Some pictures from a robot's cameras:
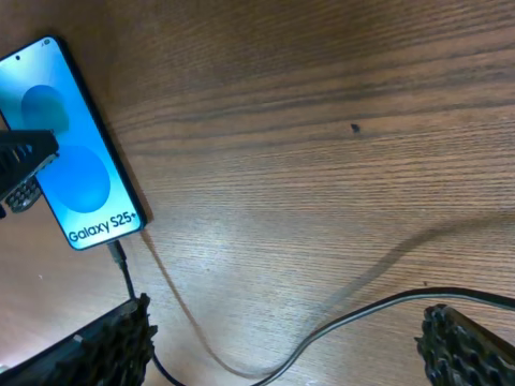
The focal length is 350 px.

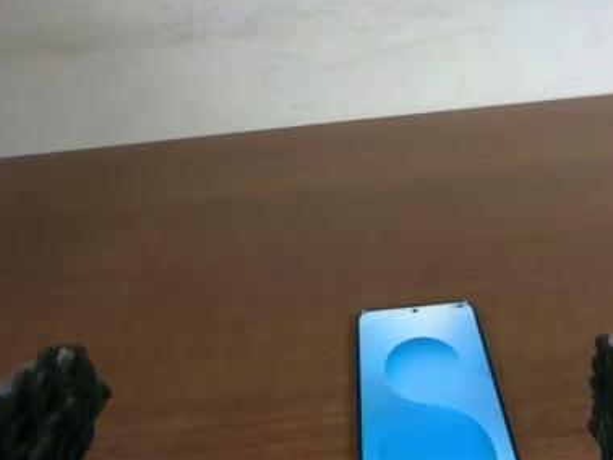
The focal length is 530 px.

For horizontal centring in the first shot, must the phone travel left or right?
Right.
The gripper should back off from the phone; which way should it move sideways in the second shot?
Left.
